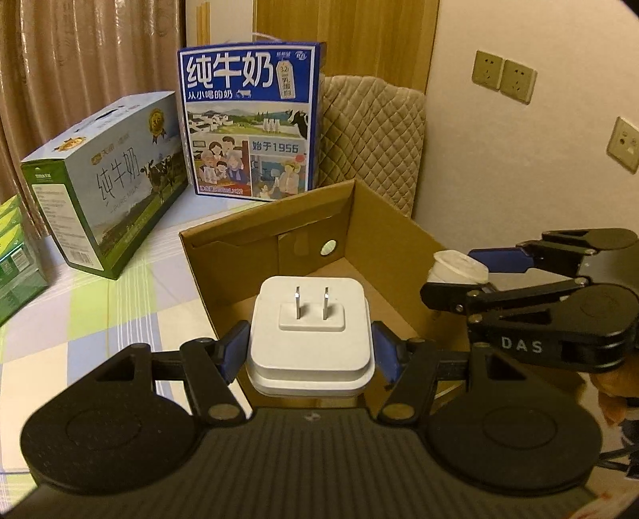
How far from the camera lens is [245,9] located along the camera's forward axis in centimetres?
41.8

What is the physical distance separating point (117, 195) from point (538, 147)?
2.695 ft

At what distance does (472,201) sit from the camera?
0.727 m

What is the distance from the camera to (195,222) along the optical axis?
1.572 feet

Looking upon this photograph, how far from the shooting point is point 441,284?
0.586ft

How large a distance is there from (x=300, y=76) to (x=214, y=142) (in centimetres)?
18.4

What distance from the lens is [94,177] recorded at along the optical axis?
0.298 meters

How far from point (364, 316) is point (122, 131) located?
1.324 ft

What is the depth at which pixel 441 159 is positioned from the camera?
77.0 centimetres

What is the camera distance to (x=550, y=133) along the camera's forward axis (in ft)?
1.514

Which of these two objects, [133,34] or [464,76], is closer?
[464,76]

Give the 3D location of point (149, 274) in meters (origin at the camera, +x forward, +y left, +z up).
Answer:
(0.389, 0.236, -0.028)

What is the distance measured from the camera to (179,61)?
36.4 cm

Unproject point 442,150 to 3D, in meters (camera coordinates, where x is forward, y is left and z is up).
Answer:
(0.755, -0.370, 0.295)

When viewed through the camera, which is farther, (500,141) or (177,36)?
(177,36)

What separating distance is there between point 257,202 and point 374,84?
1.213 feet

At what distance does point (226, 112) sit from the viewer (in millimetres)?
420

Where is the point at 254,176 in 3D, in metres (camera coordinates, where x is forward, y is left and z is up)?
(0.497, 0.099, 0.134)

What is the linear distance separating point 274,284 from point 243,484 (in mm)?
116

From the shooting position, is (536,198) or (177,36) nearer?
(536,198)

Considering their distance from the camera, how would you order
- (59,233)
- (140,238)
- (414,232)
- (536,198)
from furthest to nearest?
(536,198) > (140,238) > (59,233) > (414,232)

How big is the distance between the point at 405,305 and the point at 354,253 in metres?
0.104

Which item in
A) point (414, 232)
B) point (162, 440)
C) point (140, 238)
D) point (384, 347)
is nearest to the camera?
point (162, 440)
